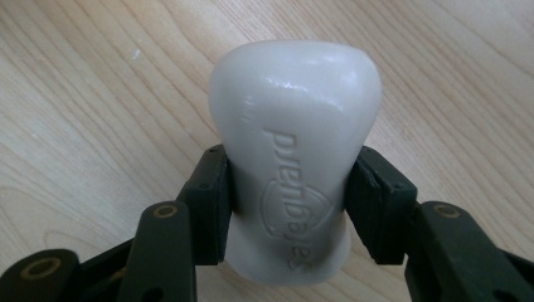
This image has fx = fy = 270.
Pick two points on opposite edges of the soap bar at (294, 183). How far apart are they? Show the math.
Physical size ≈ 7.9 cm
Opposite edges: (294, 42), (294, 283)
Size in pixels = 283 − 42 = 241 px
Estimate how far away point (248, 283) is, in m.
0.13
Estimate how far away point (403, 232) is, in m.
0.07
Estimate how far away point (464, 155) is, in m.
0.13
